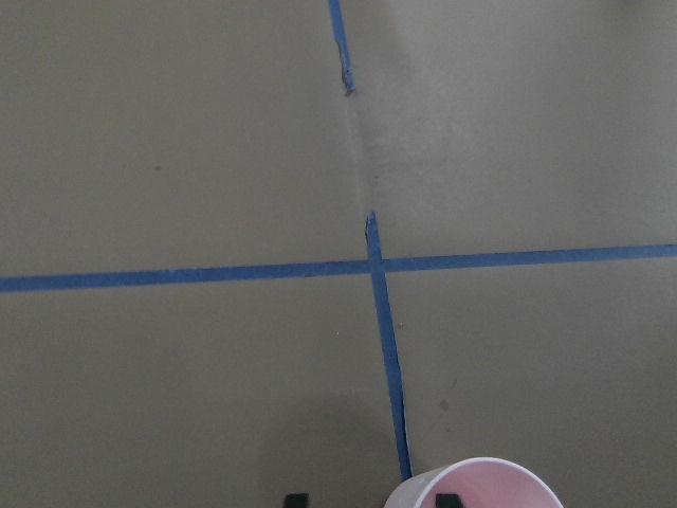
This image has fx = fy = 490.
The spot at pixel 328,290 appears at a camera distance of thirty-two centimetres.
From where the picture was taken, the spot at pixel 325,76 is about thirty-nine centimetres away.
The straight-line distance between the spot at pixel 183,380 and the spot at pixel 22,351 is nine centimetres.
Along the camera's viewing axis, the spot at pixel 183,380 is twenty-nine centimetres out.
The camera's distance to the spot at pixel 363,327 comes out to thirty-two centimetres.
In camera coordinates, the spot at pixel 157,388 has a depth of twenty-eight centimetres.
